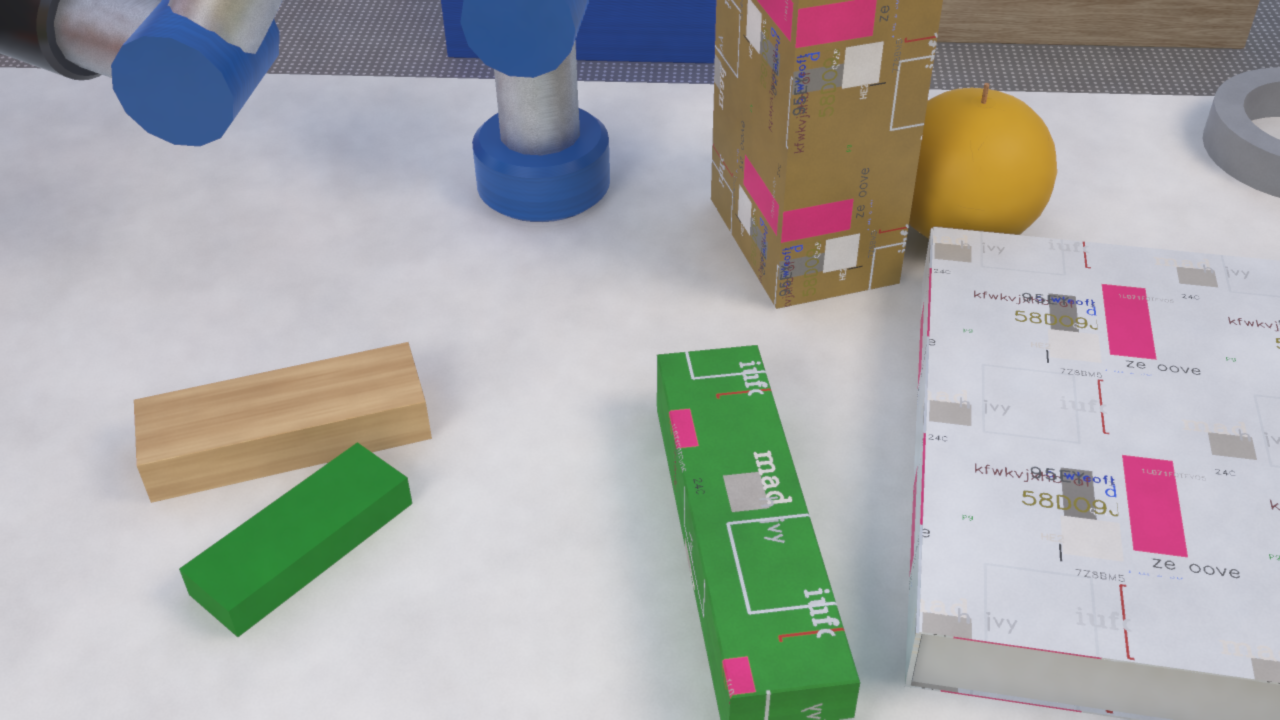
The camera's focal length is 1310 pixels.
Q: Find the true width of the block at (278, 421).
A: 4.7cm.
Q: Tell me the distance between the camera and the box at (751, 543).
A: 49.1cm.
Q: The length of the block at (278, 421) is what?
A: 12.1cm.
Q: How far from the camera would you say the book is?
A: 51.6cm.
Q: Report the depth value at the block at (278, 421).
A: 56.0cm.
